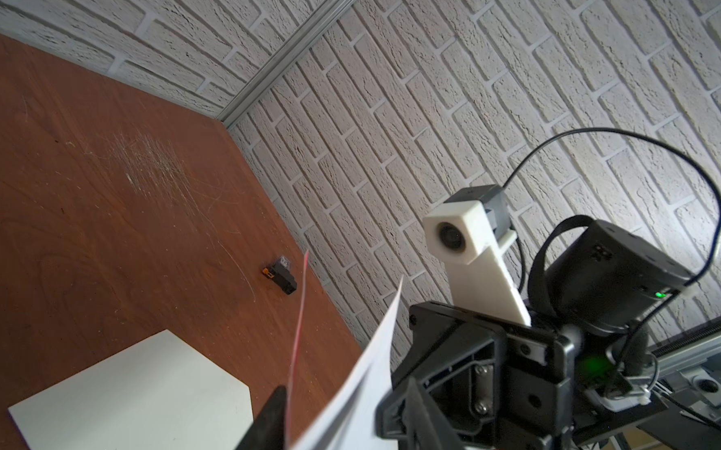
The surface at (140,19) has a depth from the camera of 0.464 m.
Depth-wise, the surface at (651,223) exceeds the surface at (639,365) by 0.367 m.
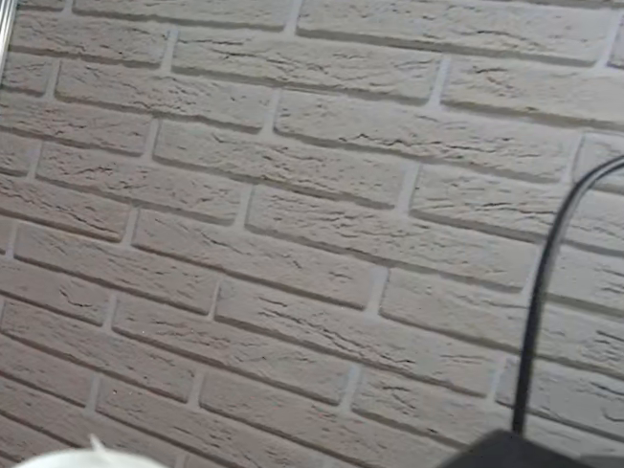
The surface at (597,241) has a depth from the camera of 0.664 m.
